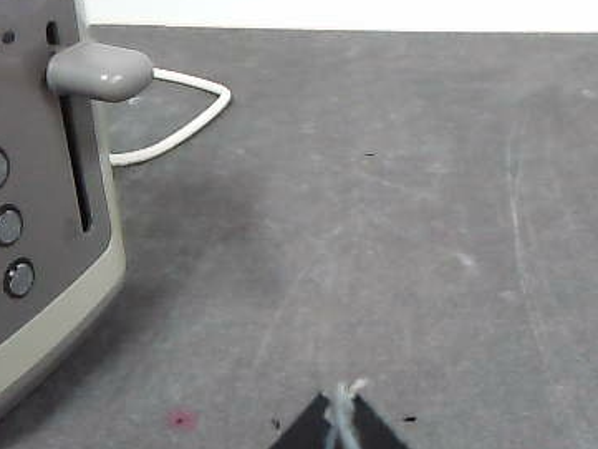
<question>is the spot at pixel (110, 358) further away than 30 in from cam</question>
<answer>no</answer>
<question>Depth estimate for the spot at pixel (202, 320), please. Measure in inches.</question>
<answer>Around 13.6 in.</answer>
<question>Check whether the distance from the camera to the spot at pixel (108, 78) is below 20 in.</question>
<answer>yes</answer>
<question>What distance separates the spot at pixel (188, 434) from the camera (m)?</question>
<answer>Depth: 0.285 m.</answer>
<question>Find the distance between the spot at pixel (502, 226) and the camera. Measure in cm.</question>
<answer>It's about 42.0 cm away.</answer>
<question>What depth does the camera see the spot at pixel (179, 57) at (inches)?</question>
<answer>Around 26.5 in.</answer>
